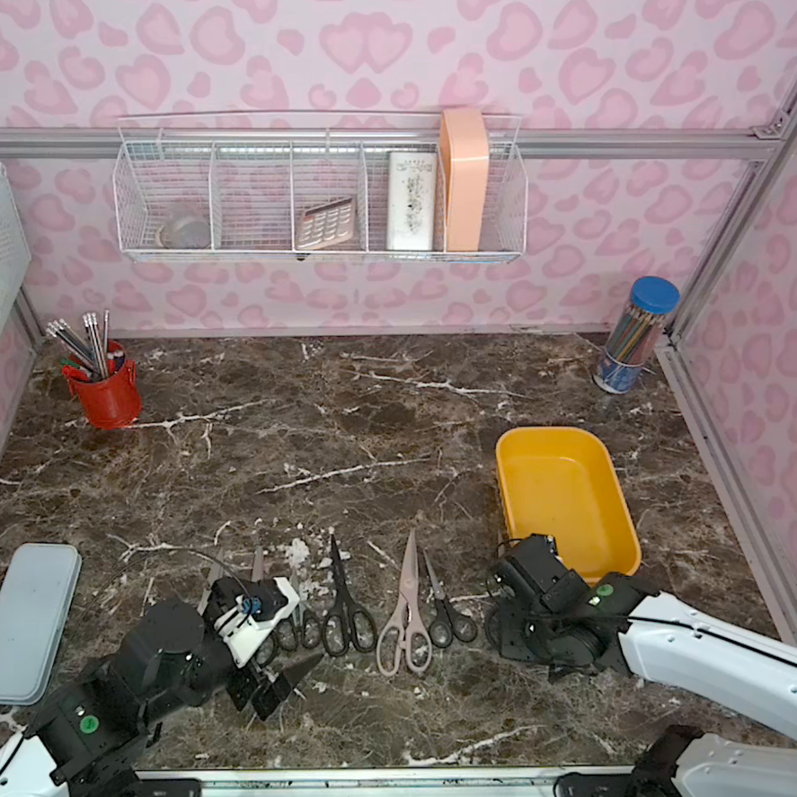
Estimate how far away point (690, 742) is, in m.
0.659
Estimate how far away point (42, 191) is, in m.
1.059
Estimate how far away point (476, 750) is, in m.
0.796
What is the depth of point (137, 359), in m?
1.209
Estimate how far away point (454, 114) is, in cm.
86.5
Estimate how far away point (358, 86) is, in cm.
93.6
